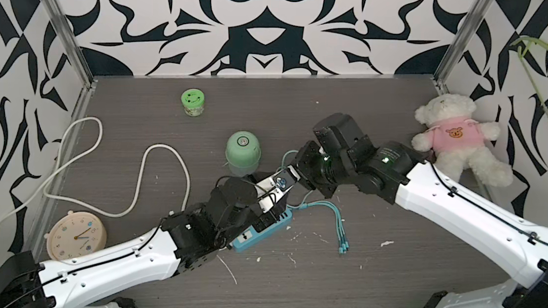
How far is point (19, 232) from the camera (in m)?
0.92
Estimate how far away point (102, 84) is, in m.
1.22
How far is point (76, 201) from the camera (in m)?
0.94
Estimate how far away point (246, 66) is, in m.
1.24
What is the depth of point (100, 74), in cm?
124.5
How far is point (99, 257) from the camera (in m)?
0.49
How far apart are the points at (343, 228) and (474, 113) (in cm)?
51.5
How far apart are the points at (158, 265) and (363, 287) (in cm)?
52.0
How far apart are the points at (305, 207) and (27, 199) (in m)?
0.69
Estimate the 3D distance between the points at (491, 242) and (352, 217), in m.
0.48
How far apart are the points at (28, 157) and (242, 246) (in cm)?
59.3
